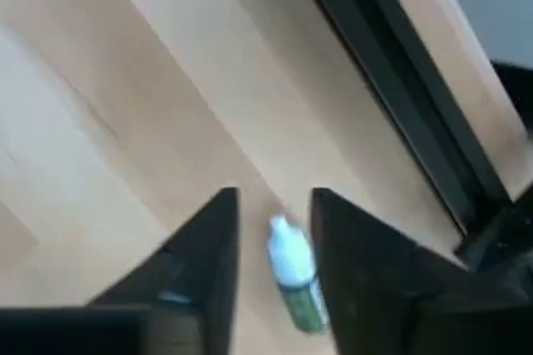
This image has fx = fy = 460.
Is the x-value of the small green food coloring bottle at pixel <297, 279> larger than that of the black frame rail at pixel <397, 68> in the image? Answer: No.
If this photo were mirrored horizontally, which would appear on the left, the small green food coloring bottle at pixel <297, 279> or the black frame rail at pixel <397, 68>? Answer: The black frame rail.
